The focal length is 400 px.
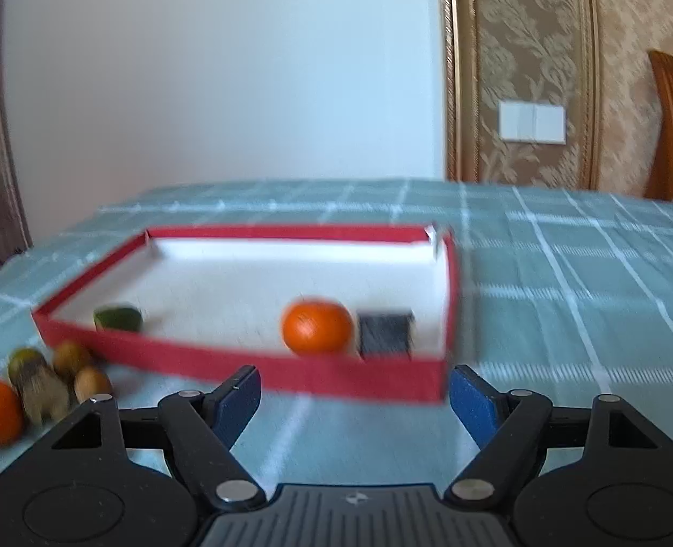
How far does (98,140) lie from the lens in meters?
0.900

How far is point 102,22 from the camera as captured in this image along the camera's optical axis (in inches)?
30.21

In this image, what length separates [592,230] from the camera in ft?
1.423

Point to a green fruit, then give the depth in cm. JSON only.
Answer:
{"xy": [116, 319], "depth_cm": 26.8}

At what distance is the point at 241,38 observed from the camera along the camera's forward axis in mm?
817

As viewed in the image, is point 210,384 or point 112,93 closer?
point 210,384

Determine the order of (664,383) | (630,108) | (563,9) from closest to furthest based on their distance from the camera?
(664,383) → (563,9) → (630,108)

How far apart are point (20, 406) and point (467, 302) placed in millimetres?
334

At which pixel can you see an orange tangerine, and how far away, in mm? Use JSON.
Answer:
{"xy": [317, 325], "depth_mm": 234}

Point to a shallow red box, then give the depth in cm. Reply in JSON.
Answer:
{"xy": [274, 367], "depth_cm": 21.5}

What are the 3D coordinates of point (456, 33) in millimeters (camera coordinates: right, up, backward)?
(248, 514, -721)

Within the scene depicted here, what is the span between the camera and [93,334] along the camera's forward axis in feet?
0.781

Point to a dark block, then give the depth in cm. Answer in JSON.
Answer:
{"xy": [385, 332], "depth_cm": 22.4}

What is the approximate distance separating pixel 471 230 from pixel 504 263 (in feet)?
0.311

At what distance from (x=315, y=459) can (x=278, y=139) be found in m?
0.855

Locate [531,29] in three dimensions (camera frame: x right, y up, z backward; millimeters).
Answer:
(438, 560, -717)

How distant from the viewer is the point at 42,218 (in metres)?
0.976

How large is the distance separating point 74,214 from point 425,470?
1.167 meters

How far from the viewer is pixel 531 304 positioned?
0.973 ft

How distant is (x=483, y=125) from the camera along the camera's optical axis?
815 millimetres

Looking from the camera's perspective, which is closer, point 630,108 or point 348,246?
point 348,246
